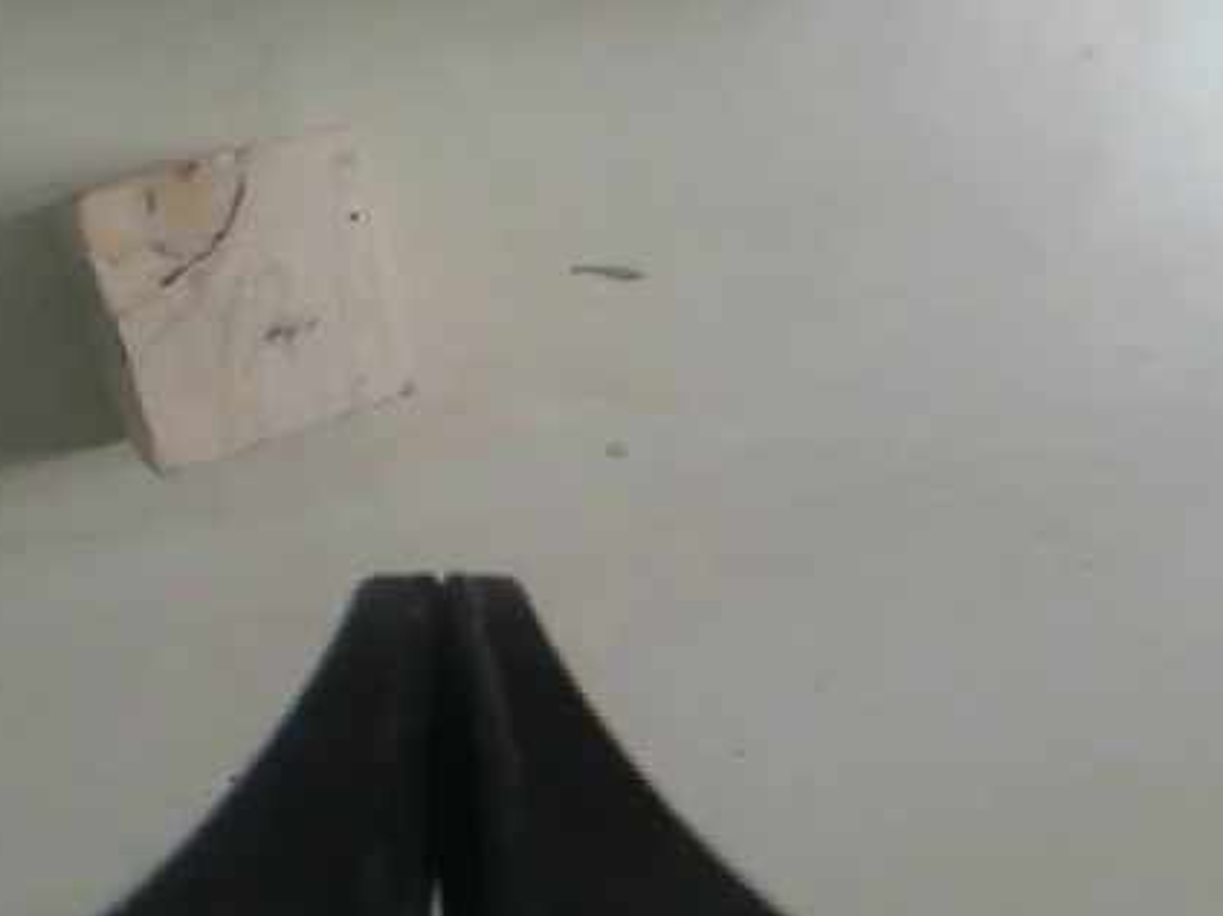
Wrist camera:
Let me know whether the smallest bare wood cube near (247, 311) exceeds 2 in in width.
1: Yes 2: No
2

